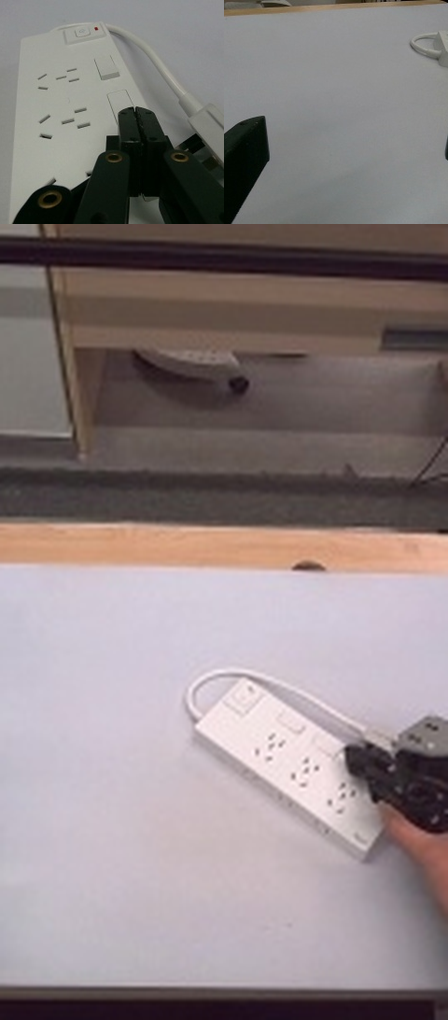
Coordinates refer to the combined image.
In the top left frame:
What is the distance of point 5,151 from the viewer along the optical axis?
0.476ft

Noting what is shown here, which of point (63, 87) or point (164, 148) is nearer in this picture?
point (164, 148)

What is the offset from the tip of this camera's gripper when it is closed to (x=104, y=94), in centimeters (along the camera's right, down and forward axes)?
(-1.7, -1.8, 2.5)

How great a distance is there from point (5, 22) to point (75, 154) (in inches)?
10.20

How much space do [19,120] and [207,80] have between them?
15.1cm

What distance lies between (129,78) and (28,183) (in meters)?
0.09

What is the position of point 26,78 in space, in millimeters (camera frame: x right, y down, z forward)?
(-66, -26, 158)

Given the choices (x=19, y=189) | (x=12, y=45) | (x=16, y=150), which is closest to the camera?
(x=19, y=189)

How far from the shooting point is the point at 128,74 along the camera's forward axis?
149mm

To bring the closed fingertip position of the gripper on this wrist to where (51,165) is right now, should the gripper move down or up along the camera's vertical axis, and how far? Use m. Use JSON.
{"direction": "down", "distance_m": 0.022}

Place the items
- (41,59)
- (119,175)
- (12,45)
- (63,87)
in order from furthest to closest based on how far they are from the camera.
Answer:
(12,45) > (41,59) > (63,87) > (119,175)

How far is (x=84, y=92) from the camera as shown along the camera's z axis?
0.462ft

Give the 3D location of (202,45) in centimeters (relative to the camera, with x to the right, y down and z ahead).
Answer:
(9.3, -6.9, 20.7)

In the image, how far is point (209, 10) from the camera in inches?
9.95

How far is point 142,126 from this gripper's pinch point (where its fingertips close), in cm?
2.6

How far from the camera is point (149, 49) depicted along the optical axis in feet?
0.55

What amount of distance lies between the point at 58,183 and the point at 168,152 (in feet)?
0.16

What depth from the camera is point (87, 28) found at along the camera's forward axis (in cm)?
19.4

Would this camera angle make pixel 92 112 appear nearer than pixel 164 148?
No

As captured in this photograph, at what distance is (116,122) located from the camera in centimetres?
11.5

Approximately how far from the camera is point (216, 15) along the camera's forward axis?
243 millimetres

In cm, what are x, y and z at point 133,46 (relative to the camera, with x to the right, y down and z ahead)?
(2.2, -7.0, 21.6)

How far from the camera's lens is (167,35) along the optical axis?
22.4 cm

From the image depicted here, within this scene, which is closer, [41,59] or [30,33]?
[41,59]

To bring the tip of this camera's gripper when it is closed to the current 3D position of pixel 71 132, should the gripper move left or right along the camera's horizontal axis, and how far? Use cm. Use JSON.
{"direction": "left", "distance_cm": 3.6}

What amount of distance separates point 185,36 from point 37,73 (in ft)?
0.52

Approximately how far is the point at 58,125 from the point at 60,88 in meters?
0.03
